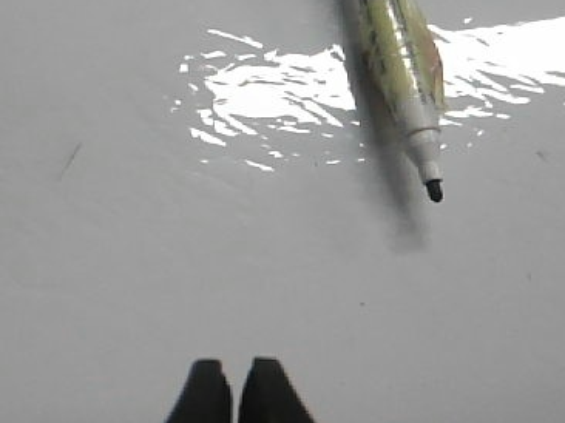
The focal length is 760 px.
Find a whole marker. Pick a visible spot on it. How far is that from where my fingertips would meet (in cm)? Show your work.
Where the fingertips would meet: pixel (233, 414), depth ≈ 11.6 cm
Whole marker: pixel (397, 39), depth ≈ 28.6 cm
Forward = object depth - fingertip depth = 28.6 - 11.6 = 17.0 cm
Right of the fingertips ≈ 6.1 cm
Down from the fingertips ≈ -9.2 cm
Straight-line distance = √(forward² + right² + down²) = √(17.0² + 6.1² + (-9.2)²) = 20.3 cm
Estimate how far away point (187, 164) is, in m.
0.287
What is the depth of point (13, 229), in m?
0.276
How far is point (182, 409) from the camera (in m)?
0.094
